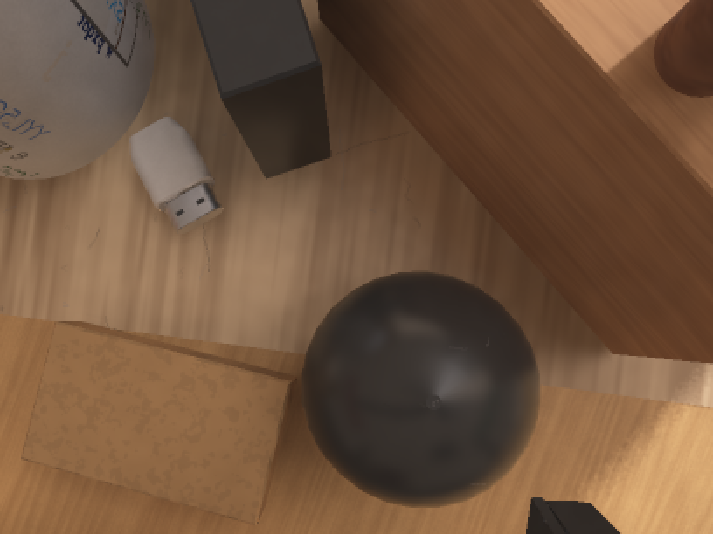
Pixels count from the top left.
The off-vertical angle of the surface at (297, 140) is 0°.
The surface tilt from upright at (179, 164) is 90°.
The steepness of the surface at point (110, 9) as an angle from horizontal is 85°.
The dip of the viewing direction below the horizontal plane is 83°.
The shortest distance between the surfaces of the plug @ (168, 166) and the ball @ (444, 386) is 5.0 cm.
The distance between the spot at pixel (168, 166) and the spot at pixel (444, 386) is 10.5 cm.
